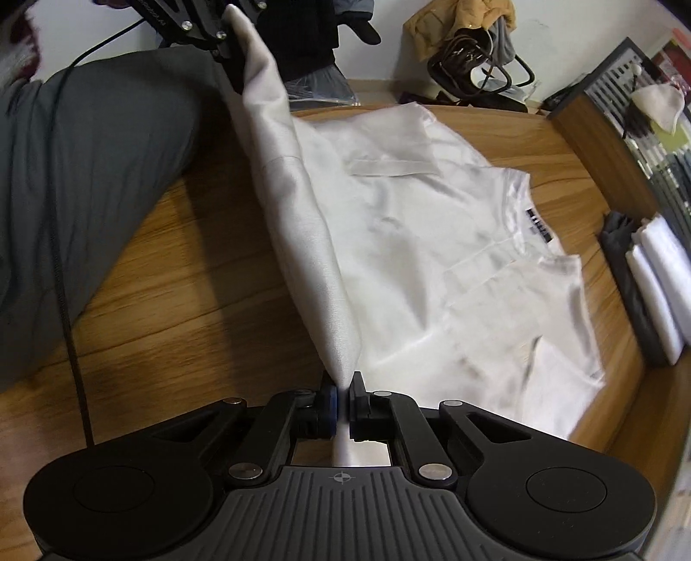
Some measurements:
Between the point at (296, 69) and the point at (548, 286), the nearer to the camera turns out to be the point at (548, 286).
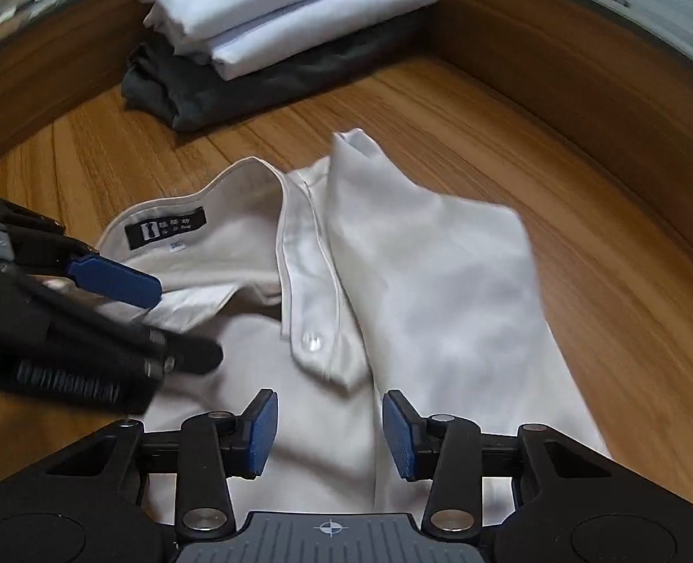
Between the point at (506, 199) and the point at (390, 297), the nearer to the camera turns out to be the point at (390, 297).
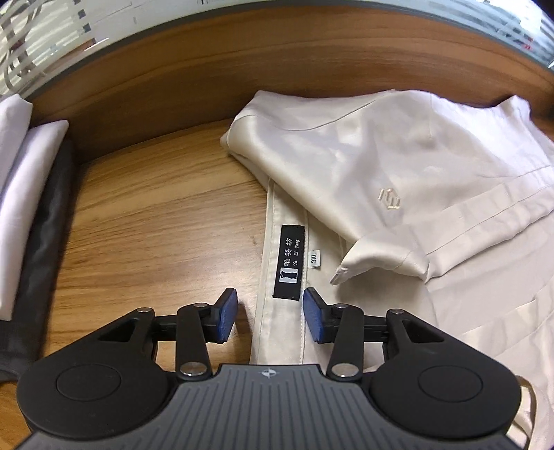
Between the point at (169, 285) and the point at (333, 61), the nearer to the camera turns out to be the point at (169, 285).
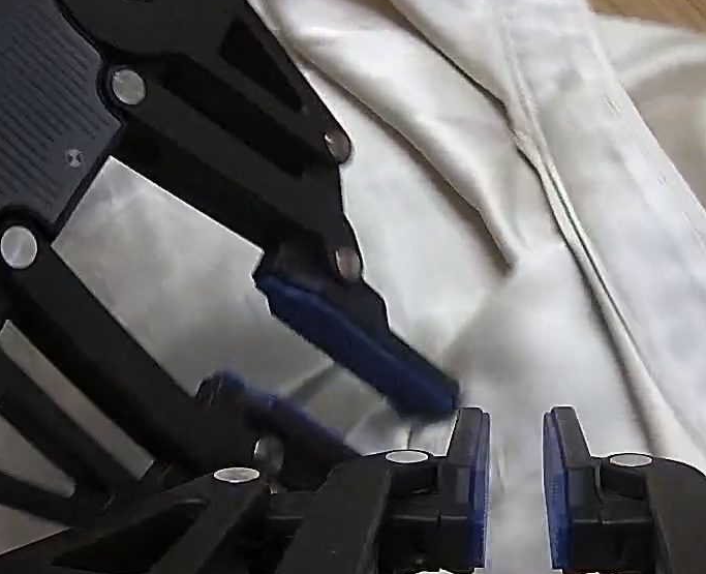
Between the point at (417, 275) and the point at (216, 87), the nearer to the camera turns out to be the point at (216, 87).
